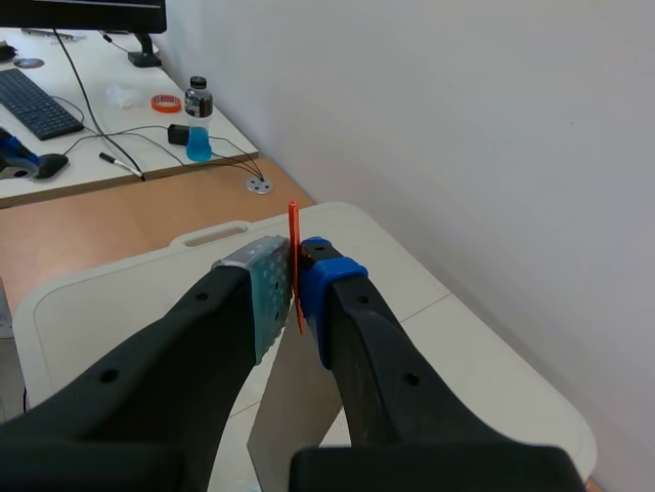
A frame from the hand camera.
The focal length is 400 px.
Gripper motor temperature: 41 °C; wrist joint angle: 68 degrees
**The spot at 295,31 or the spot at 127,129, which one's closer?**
spot at 295,31

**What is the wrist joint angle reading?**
68 degrees

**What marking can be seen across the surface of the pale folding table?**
Thin straight seam lines

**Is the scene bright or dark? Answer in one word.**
Bright

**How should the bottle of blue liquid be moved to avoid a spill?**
Keep it upright and grip gently

